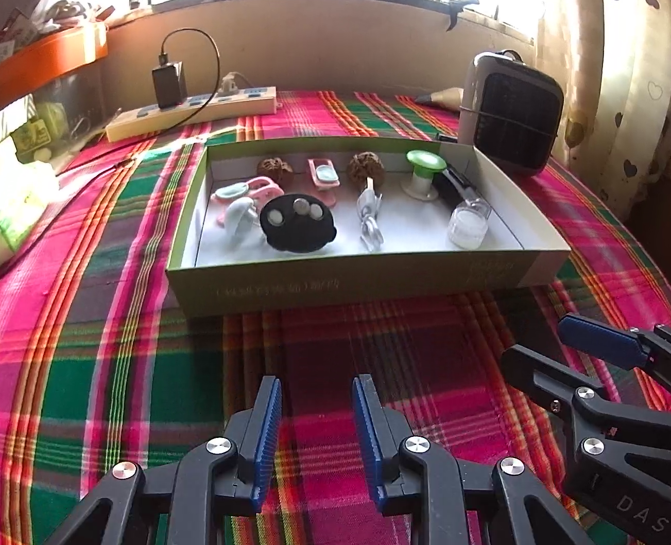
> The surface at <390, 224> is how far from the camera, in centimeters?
22.0 cm, roughly.
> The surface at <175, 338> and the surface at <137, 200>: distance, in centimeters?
approx 15.8 cm
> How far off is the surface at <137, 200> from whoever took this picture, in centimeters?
The surface at <137, 200> sits about 23.2 cm away.
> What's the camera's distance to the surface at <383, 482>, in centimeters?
I'd say 6.5 cm.
